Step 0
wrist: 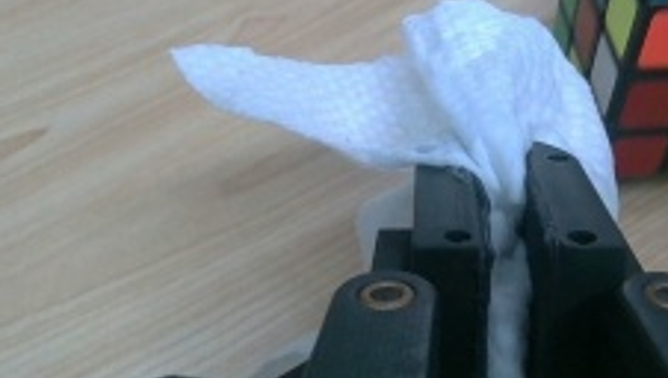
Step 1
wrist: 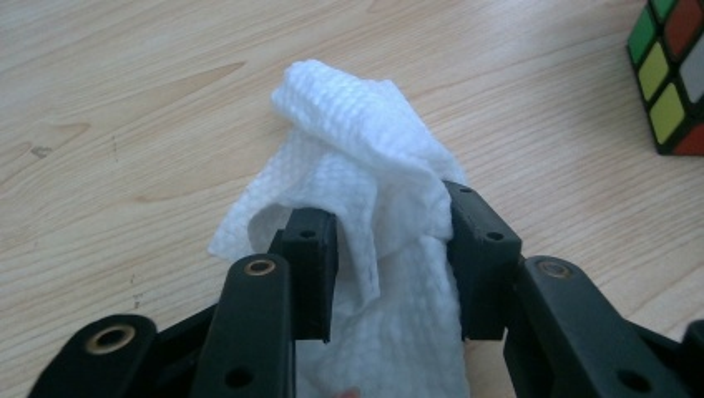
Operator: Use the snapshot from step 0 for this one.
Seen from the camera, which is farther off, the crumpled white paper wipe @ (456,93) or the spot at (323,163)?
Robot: The spot at (323,163) is more distant.
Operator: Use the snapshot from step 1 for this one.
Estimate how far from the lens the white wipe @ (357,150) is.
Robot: Estimated at 91 millimetres.
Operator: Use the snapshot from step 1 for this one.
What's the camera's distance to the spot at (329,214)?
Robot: The camera is 82 millimetres from the spot at (329,214).
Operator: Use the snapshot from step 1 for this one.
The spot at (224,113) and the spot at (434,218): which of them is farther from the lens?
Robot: The spot at (224,113), by depth.
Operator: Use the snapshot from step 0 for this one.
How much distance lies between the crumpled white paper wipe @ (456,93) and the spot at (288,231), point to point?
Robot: About 89 millimetres apart.
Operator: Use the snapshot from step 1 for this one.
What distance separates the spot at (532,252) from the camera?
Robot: 107 millimetres.
